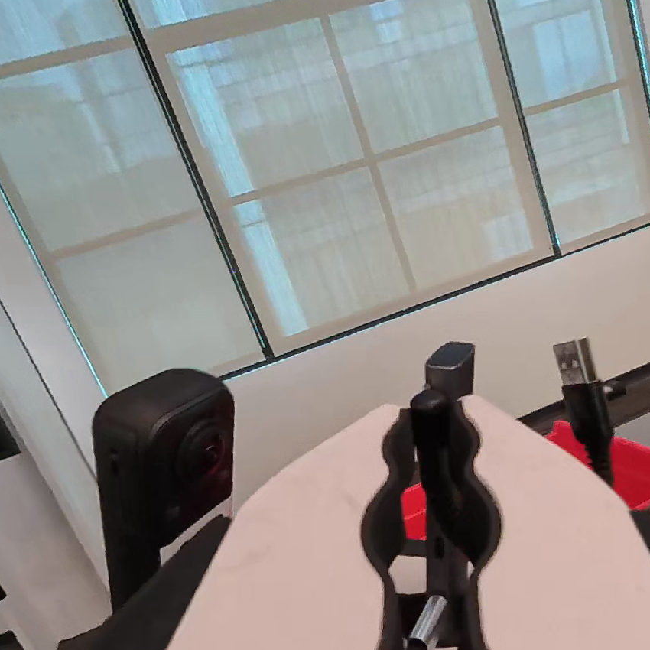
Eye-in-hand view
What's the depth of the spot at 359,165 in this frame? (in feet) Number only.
10.1
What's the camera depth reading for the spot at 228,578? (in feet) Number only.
0.3
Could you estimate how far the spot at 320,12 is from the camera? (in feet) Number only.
10.0
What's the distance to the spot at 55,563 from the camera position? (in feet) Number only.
8.5
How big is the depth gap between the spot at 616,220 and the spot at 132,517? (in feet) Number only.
9.8
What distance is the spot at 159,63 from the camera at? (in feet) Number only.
9.7
